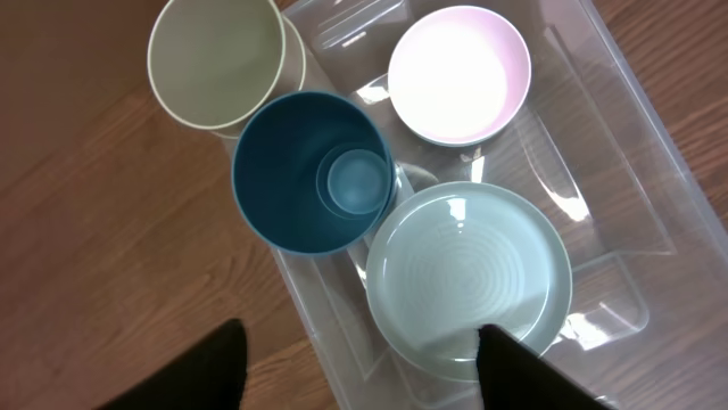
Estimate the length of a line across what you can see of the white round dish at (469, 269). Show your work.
Real size ≈ 18.9 cm
Opposite edges: (373, 315), (561, 241)
Size in the image = √((561 − 373)² + (315 − 241)²) = 202 px
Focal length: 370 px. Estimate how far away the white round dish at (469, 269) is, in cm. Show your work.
Depth = focal length × real size ÷ size in the image = 370 × 18.9 ÷ 202 = 34.6 cm
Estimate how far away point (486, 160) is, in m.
0.38
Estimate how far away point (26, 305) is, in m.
0.50
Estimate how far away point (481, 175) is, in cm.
38.0
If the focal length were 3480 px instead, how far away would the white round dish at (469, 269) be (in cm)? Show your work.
Depth = focal length × real size ÷ size in the image = 3480 × 18.9 ÷ 202 = 325.6 cm
